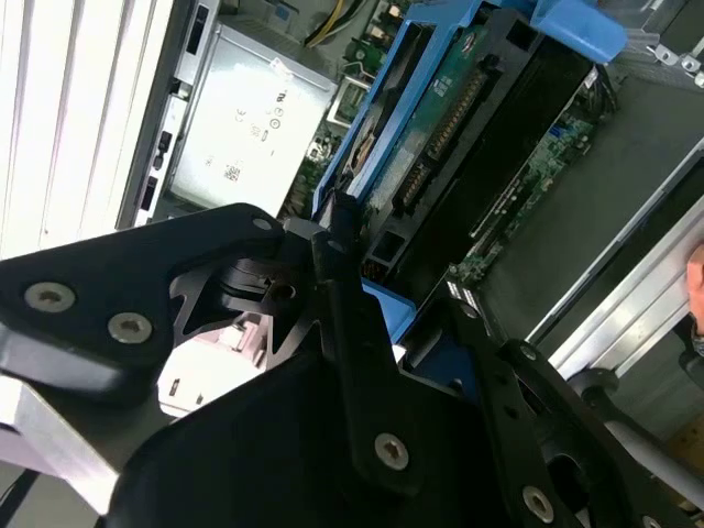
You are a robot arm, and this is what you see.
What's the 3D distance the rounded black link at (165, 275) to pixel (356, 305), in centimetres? Straight line: 4.0 centimetres.
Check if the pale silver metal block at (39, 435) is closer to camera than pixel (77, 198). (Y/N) Y
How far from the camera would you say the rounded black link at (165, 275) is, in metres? Somewhere near 0.083 metres.
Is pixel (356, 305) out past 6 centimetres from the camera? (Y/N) Y
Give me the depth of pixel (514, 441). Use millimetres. Roughly 81 millimetres from the viewpoint.
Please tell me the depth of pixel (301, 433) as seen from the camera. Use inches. About 2.8 inches from the camera.
